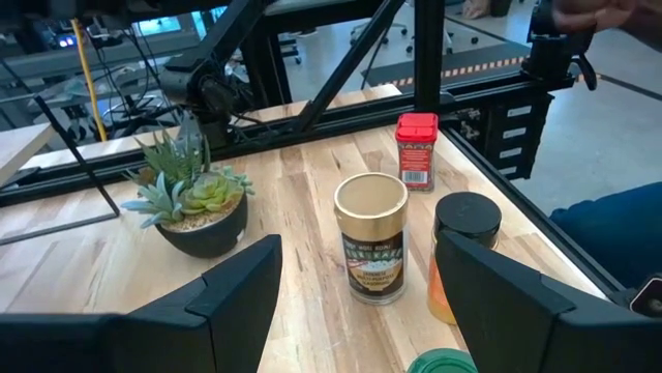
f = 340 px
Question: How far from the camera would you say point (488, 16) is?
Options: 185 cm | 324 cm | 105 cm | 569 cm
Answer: 324 cm

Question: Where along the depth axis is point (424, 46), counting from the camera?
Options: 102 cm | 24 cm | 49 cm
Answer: 49 cm

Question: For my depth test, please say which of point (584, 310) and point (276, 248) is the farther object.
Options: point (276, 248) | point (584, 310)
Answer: point (276, 248)

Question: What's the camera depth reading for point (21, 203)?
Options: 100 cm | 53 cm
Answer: 53 cm

